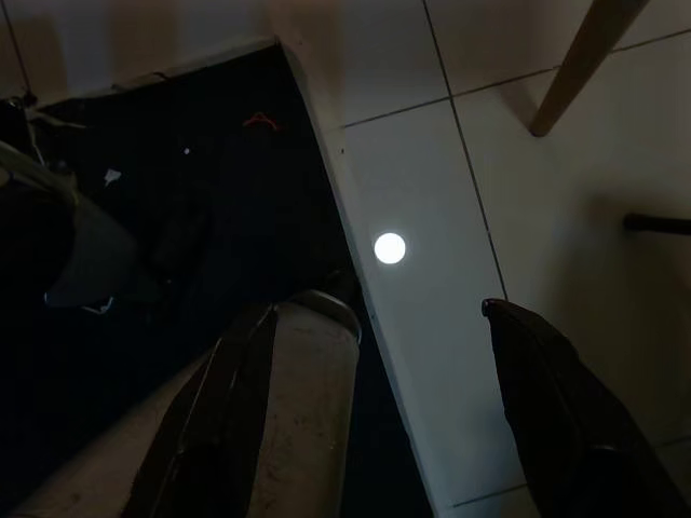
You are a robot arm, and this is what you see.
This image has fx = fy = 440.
- If I'm looking through this camera, how far away is the point at (247,339), in cm? Reply in plain English.
- The point at (247,339) has a depth from the camera of 8.6 centimetres.
- If I'm looking through this camera, how far away is the glossy tiled floor at (433,163), in cm? Reply in plain English.
- The glossy tiled floor at (433,163) has a depth from the camera of 65.4 centimetres.
- If I'm looking through this camera, how far away is the point at (368,62), in cm? Reply in plain English.
- The point at (368,62) has a depth from the camera of 66.0 centimetres.
- If I'm looking through this camera, how far away is the point at (306,227), in cm? Reply in plain English.
- The point at (306,227) has a depth from the camera of 66.7 centimetres.
